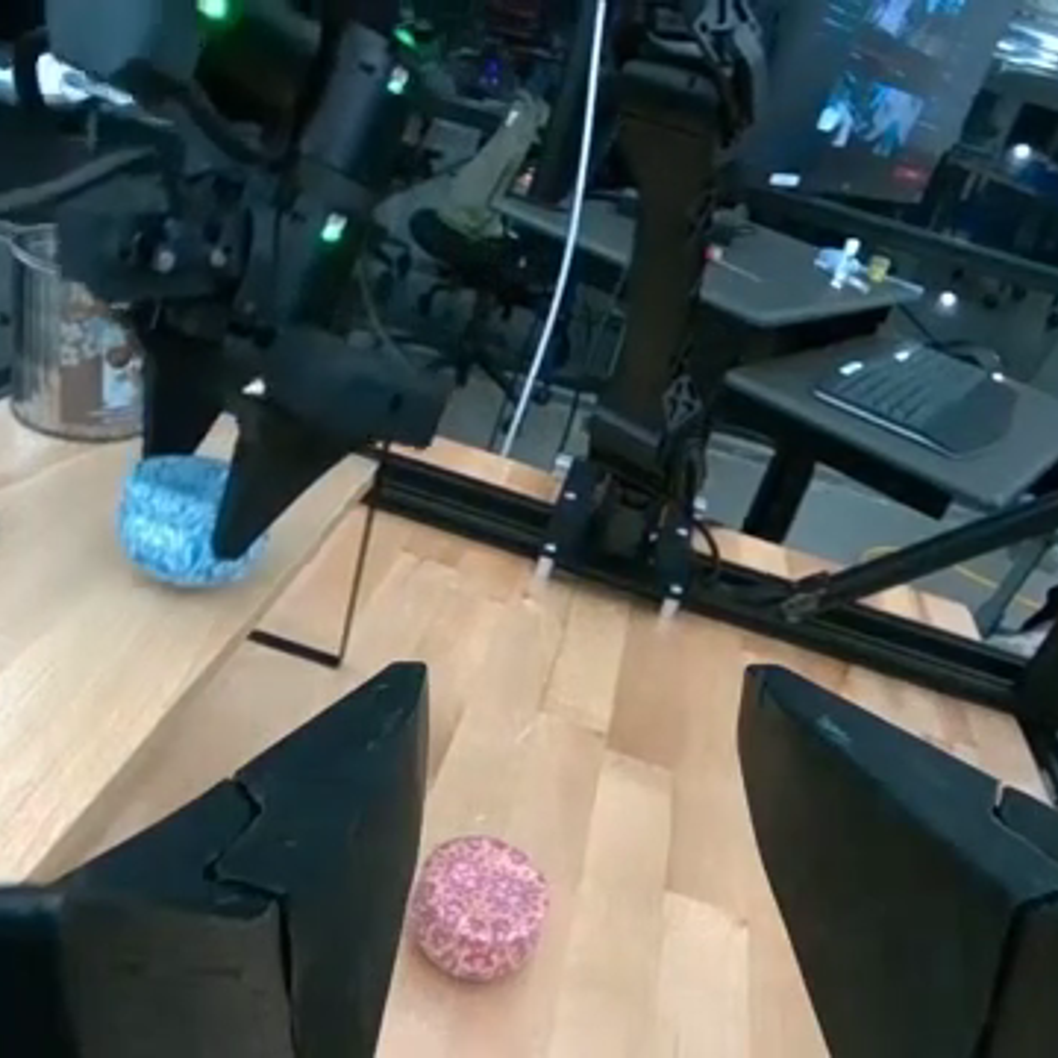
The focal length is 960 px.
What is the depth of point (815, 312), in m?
1.257
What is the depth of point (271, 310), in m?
0.355
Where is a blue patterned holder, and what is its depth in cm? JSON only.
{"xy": [174, 486], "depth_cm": 38.6}
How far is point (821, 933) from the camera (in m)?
0.085
